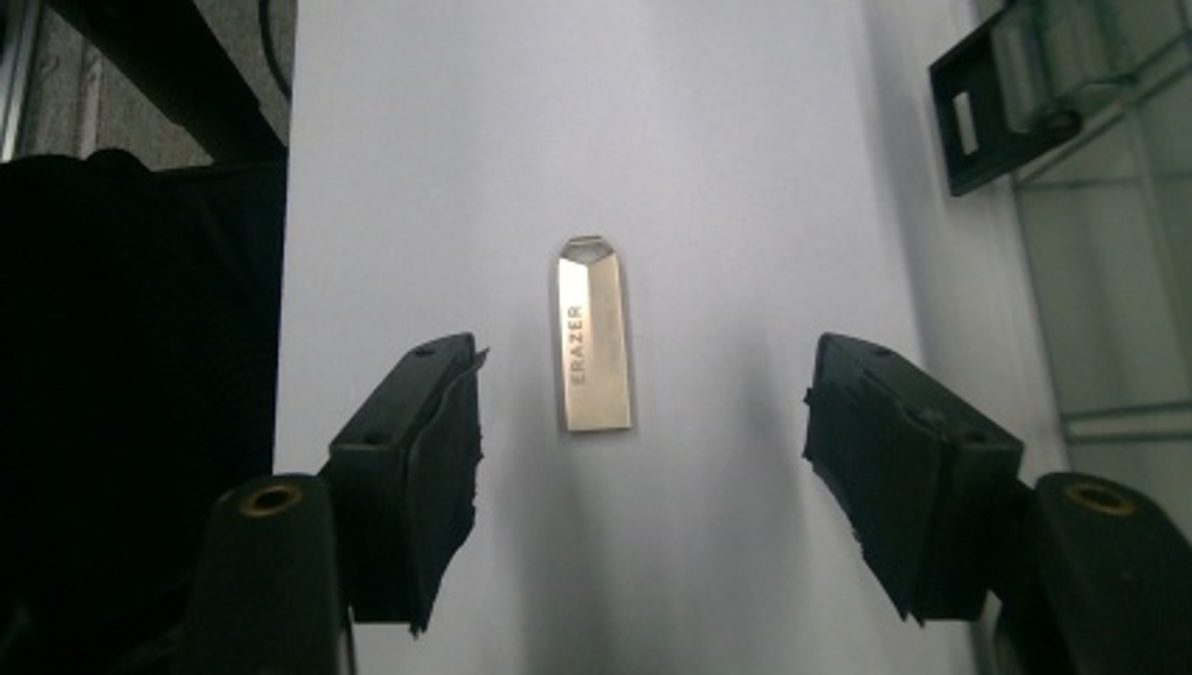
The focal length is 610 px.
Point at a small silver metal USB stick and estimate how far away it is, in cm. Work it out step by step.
Location: (594, 338)
Opposite edges: (589, 237), (598, 428)
Span in pixels = sqrt((598 - 589)**2 + (428 - 237)**2) = 191 px
Physical span ~ 3.8 cm
Distance = focal length * physical span / span in pixels = 610 * 3.8 / 191 = 12.1 cm
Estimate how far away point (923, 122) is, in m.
0.123
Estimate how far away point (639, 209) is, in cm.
12.3
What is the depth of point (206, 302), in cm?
20.4
